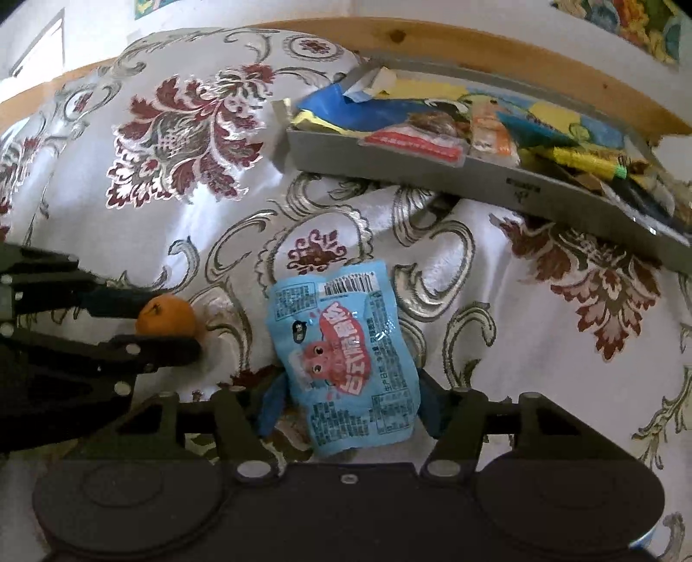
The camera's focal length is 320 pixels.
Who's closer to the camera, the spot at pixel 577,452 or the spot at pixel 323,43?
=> the spot at pixel 577,452
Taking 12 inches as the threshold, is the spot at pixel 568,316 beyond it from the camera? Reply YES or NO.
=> NO
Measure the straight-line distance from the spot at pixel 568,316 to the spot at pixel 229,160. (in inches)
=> 10.6 inches
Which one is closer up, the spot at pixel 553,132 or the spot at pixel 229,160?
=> the spot at pixel 553,132
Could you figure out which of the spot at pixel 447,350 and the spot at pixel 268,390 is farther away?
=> the spot at pixel 447,350
